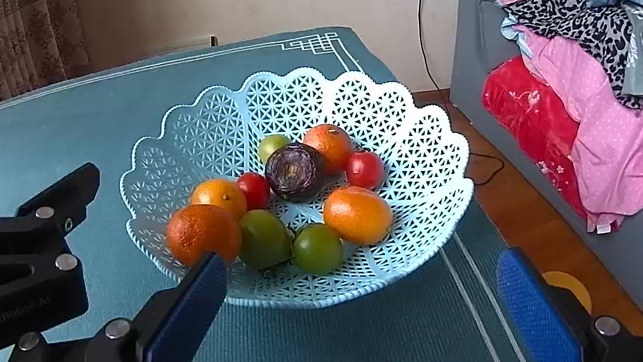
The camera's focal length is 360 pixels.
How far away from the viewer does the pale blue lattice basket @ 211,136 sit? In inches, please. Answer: about 10.5 in
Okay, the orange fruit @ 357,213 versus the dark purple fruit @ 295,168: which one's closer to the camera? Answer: the orange fruit
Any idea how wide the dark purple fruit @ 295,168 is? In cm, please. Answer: about 4.1 cm
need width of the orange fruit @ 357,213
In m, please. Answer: about 0.041 m
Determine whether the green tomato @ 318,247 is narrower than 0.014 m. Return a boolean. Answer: false
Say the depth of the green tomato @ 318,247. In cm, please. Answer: about 19.2 cm
